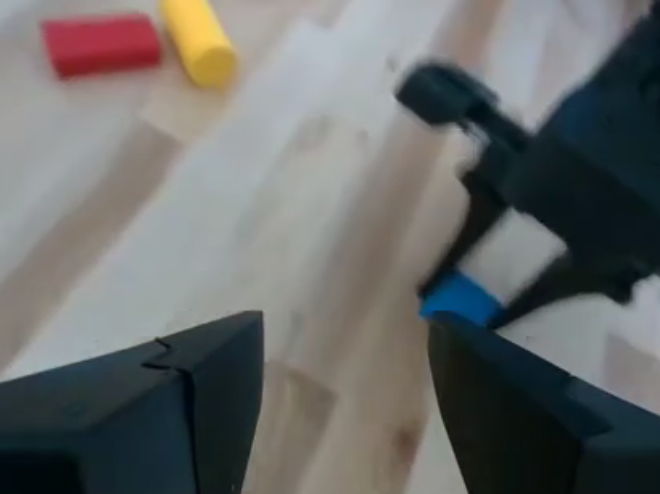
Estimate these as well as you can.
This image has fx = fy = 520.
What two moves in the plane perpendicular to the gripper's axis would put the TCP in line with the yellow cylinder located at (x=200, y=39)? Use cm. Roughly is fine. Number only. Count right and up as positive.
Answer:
-7, 6
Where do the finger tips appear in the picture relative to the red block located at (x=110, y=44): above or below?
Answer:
Below.
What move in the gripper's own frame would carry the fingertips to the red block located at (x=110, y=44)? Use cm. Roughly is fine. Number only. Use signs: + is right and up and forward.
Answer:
-12, 6, 21
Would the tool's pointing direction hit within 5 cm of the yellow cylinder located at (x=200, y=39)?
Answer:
No.
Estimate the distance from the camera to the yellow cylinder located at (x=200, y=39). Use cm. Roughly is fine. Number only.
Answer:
29
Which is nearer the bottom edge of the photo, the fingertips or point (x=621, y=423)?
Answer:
Point (x=621, y=423).
